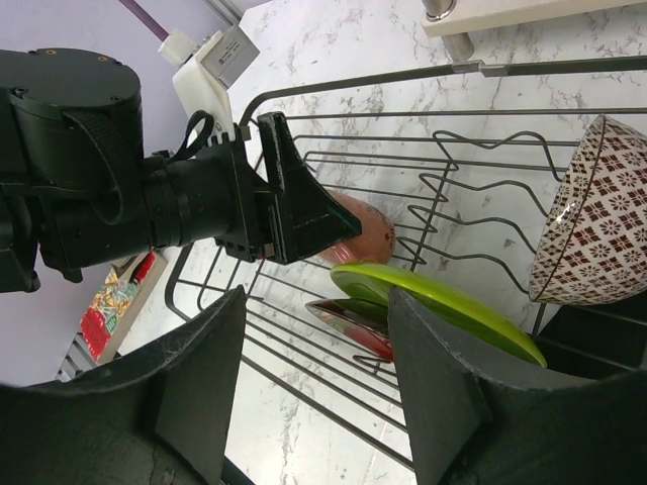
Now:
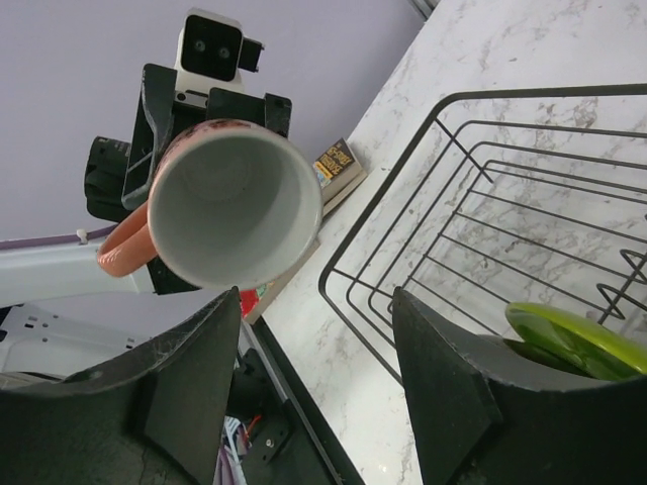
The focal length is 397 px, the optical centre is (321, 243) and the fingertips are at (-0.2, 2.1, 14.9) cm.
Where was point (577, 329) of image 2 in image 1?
[385, 276]
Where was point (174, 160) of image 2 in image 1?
out of view
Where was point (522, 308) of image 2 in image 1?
[341, 269]
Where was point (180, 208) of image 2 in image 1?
out of view
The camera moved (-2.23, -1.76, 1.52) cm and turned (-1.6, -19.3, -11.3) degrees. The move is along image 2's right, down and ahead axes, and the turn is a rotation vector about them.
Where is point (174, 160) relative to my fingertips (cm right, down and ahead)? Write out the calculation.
Match in image 1: out of view, so can't triangulate
Depth by eye ≈ 14.0 cm
Right of the camera = (x − centre x) × depth / focal length = (174 − 321) × 14.0 / 397 = -5.2 cm
Down from the camera = (y − centre y) × depth / focal length = (160 − 243) × 14.0 / 397 = -2.9 cm
From the fingertips = (right, down, depth) − fingertips = (-5.2, -2.9, 14.0) − (-0.2, 2.1, 14.9) = (-5.0, -5.0, -0.9) cm
Between the fingers? no
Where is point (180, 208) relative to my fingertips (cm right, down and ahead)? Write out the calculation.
Match in image 1: out of view, so can't triangulate
Depth by eye ≈ 17.5 cm
Right of the camera = (x − centre x) × depth / focal length = (180 − 321) × 17.5 / 397 = -6.2 cm
Down from the camera = (y − centre y) × depth / focal length = (208 − 243) × 17.5 / 397 = -1.5 cm
From the fingertips = (right, down, depth) − fingertips = (-6.2, -1.5, 17.5) − (-0.2, 2.1, 14.9) = (-6.0, -3.6, 2.6) cm
Between the fingers? no
